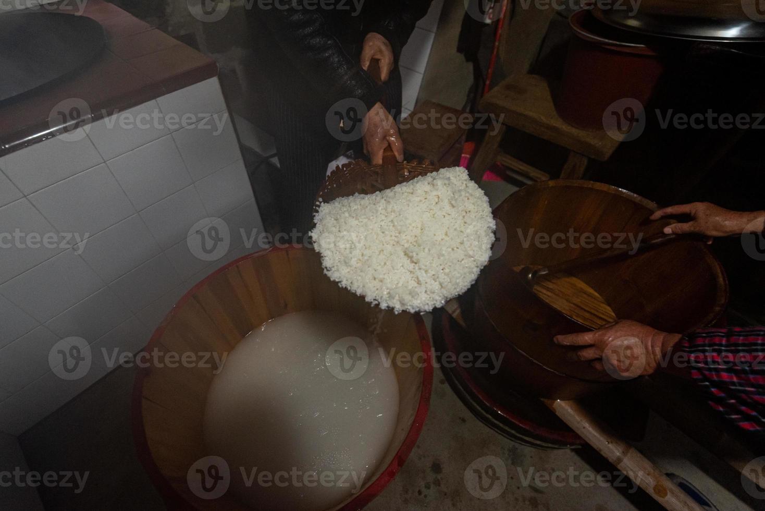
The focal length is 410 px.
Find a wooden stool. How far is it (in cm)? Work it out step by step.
Location: (539, 123)
Edges: (481, 108), (608, 157)
Span in the image = √((608 - 481)² + (157 - 108)²) = 136 px
True span ≈ 38.3 cm
Depth = focal length · true span / span in the image = 410 · 38.3 / 136 = 115.5 cm
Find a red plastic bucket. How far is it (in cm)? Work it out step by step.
Location: (604, 70)
Edges: (567, 121), (632, 34)
Span in the image = √((632 - 567)² + (121 - 34)²) = 109 px
True span ≈ 26.0 cm
Depth = focal length · true span / span in the image = 410 · 26.0 / 109 = 97.8 cm
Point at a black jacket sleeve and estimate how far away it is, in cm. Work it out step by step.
Location: (320, 56)
Edges: (264, 10), (372, 105)
Span in the image = √((372 - 264)² + (105 - 10)²) = 144 px
True span ≈ 27.9 cm
Depth = focal length · true span / span in the image = 410 · 27.9 / 144 = 79.4 cm
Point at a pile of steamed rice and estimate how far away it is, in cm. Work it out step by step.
Location: (408, 240)
Edges: (321, 257), (493, 225)
Span in the image = √((493 - 321)² + (257 - 225)²) = 175 px
True span ≈ 29.9 cm
Depth = focal length · true span / span in the image = 410 · 29.9 / 175 = 70.1 cm
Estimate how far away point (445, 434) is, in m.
0.958
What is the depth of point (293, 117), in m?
0.929
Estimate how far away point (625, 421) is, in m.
0.920
